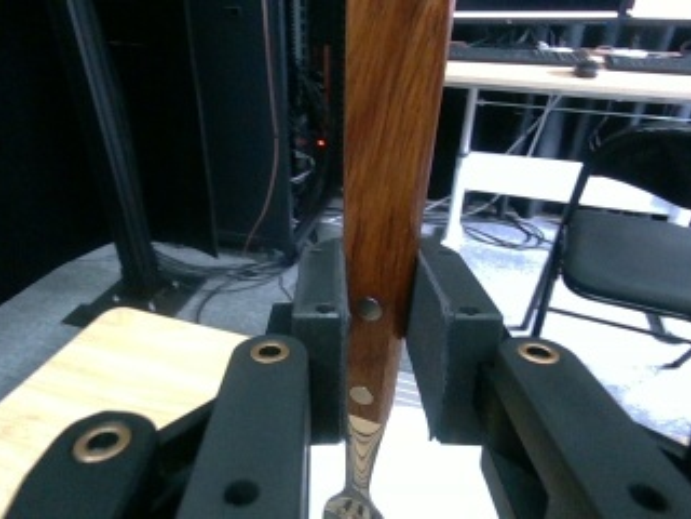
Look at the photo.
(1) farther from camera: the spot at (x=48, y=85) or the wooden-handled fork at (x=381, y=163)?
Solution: That's the spot at (x=48, y=85).
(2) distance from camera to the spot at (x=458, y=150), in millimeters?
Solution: Maybe 1771 mm.
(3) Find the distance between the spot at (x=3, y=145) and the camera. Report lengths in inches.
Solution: Its depth is about 49.1 in.
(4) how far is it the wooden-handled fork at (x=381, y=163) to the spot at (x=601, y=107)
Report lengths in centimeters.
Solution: roughly 192.7 cm
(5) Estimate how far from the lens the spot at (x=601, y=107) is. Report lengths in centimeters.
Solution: 169.7 cm.
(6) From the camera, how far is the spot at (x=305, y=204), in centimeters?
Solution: It's 197.2 cm away.
